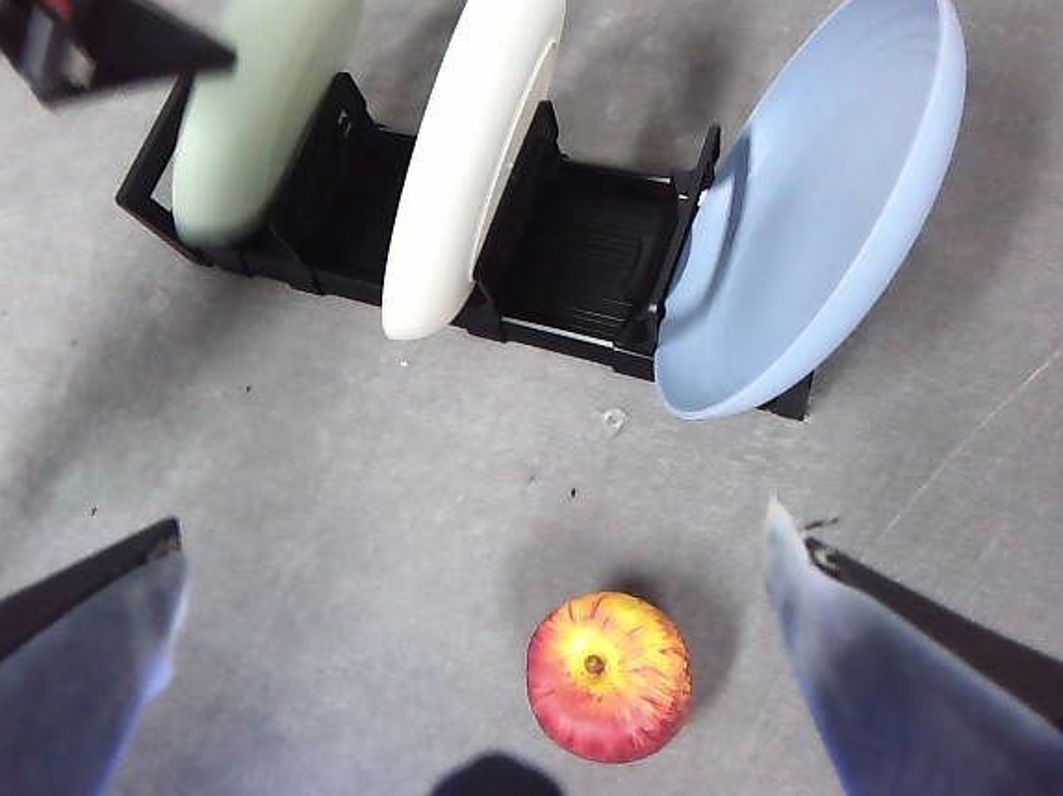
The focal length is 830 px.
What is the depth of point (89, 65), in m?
0.342
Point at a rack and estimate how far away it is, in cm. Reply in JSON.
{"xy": [563, 255], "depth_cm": 48.4}
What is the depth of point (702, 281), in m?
0.445
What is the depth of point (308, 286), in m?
0.527
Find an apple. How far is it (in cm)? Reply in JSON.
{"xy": [611, 676], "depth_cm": 34.8}
